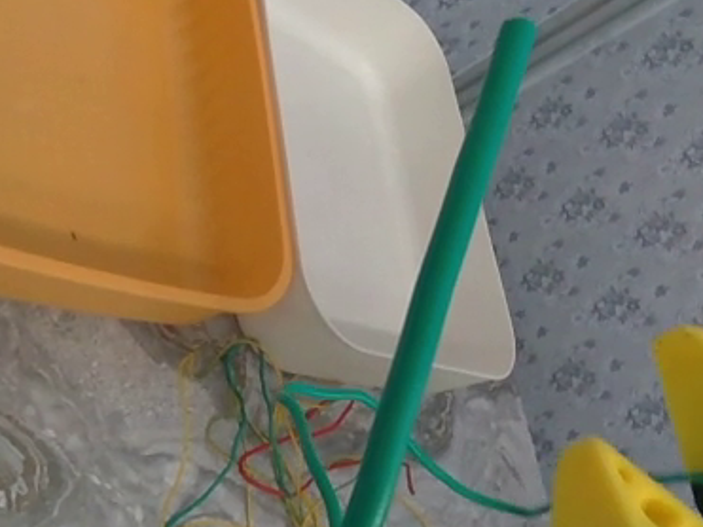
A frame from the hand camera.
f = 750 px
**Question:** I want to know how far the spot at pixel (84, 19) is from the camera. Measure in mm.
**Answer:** 480 mm

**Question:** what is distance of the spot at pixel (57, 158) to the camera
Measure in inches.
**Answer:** 16.6 in

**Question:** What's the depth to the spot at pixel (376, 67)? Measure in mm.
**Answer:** 763 mm

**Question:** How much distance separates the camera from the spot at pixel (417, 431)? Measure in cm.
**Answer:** 60.6 cm

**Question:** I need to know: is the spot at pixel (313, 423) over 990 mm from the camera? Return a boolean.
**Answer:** false

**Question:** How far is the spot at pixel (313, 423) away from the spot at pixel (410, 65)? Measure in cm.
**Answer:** 39.7 cm

